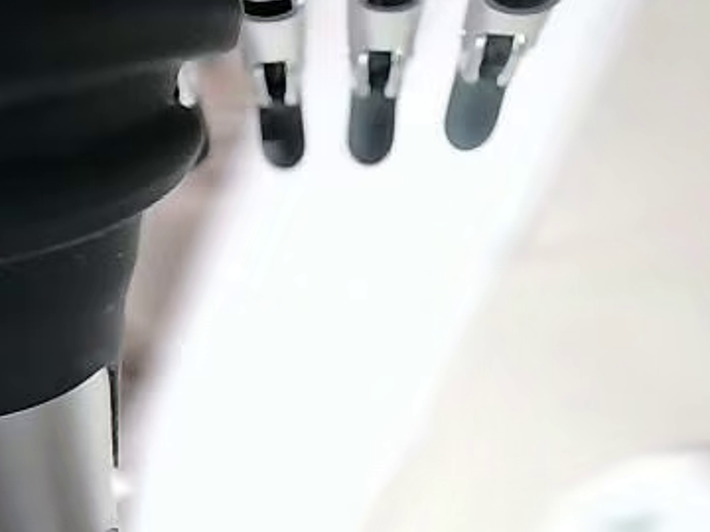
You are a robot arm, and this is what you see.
The estimated depth of pixel column 389, row 99 from the camera is 16.9 cm.
In the depth comparison of pixel column 34, row 391 and pixel column 255, row 62, the closer one is pixel column 34, row 391.
Weighing pixel column 107, row 278 against pixel column 371, row 6 for camera distance, the nearer is pixel column 107, row 278.
Measured in 3D, the distance from pixel column 389, row 99 to pixel column 294, row 101 is 2.5 cm.
A string stretched from pixel column 371, row 6 to pixel column 34, row 391 would measure 11.3 cm.
